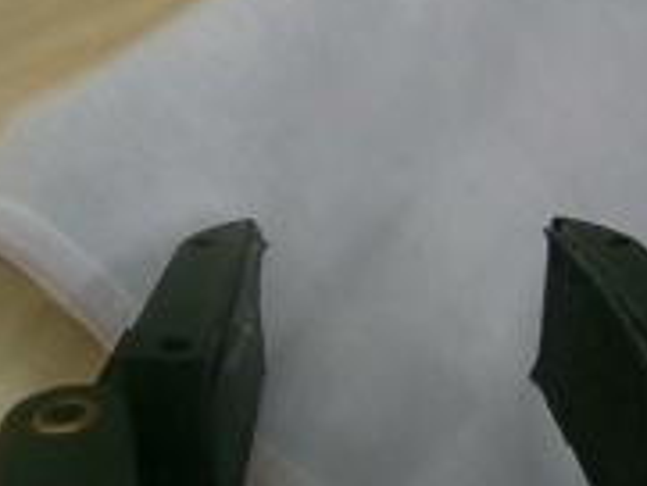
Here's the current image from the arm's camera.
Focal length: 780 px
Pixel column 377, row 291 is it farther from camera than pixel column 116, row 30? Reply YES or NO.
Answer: NO
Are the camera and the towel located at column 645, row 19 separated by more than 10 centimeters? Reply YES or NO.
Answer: YES
